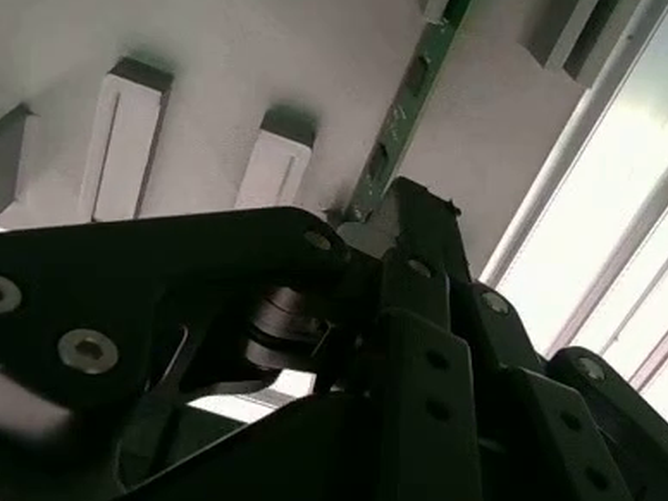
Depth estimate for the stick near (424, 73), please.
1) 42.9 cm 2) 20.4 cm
2
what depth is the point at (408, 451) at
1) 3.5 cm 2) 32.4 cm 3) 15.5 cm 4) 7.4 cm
4
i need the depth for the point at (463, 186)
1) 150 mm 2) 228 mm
2
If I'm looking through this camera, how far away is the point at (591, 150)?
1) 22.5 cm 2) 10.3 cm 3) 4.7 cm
1
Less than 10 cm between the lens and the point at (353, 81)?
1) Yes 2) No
2
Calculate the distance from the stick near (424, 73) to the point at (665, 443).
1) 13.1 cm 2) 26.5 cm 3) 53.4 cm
1
